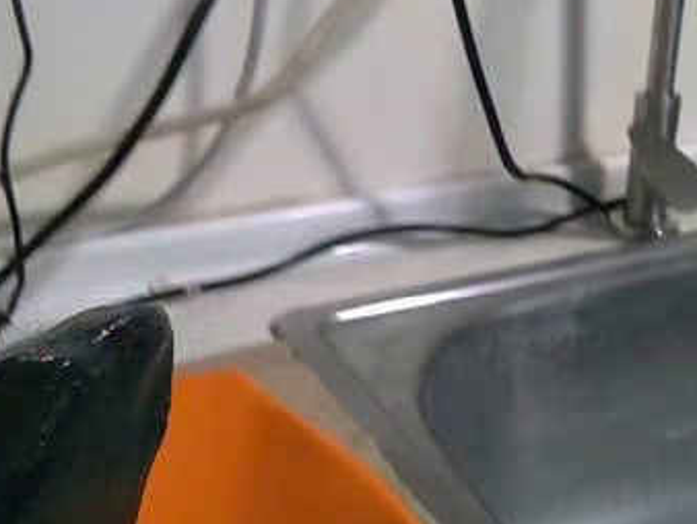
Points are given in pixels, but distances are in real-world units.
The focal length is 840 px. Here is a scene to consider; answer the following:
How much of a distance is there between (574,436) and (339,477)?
312mm

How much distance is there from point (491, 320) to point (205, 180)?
18.3 centimetres

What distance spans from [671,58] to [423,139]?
0.515 feet

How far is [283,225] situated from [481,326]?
0.455 feet

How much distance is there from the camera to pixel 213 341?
1.411 feet

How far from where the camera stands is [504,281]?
476 mm

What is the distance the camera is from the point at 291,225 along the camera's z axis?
1.664 feet

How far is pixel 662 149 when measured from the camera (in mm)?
479

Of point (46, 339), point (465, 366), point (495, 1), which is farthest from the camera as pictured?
point (495, 1)

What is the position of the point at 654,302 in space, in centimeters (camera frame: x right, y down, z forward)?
(18.3, 2.5, 49.1)

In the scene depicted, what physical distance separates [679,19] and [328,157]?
0.735 feet

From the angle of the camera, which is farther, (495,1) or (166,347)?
(495,1)

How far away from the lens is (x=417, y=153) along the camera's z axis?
0.53 meters

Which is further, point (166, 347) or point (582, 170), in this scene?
point (582, 170)

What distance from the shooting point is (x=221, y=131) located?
1.564ft

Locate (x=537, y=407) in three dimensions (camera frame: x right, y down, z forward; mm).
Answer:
(108, 84, 473)

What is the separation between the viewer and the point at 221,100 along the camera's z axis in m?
0.47

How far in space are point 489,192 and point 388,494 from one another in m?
0.37

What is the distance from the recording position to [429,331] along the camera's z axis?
1.416 ft

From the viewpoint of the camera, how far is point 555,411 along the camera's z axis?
1.577ft

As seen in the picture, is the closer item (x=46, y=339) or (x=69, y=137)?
(x=46, y=339)

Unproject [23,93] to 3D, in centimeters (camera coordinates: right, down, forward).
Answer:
(-16.5, -8.5, 42.6)

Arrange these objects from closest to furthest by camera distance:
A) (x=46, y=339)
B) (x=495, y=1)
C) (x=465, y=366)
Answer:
(x=46, y=339) → (x=465, y=366) → (x=495, y=1)
